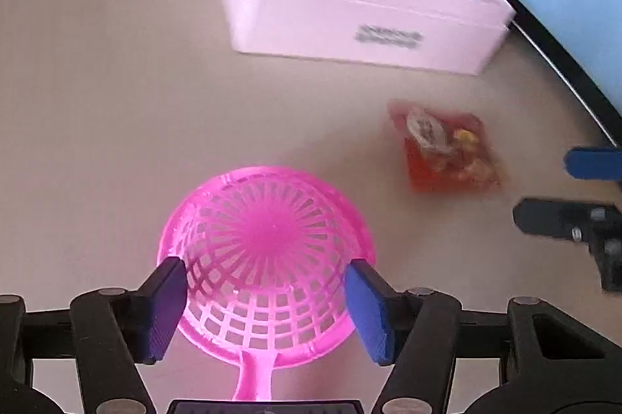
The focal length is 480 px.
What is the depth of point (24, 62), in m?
0.245
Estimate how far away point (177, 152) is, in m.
0.232
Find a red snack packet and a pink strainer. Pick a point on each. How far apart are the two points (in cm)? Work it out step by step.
Red snack packet: at (447, 144), depth ≈ 28.7 cm
Pink strainer: at (267, 241), depth ≈ 14.8 cm
Difference in the image plane ≈ 11.9 cm
Depth difference = 28.7 - 14.8 = 13.9 cm
Straight-line distance = sqrt(difference in the image plane^2 + depth difference^2) = sqrt(11.9^2 + 13.9^2) = 18.3 cm
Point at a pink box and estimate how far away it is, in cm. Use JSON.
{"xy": [285, 7], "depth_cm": 27.5}
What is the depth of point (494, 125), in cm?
31.6
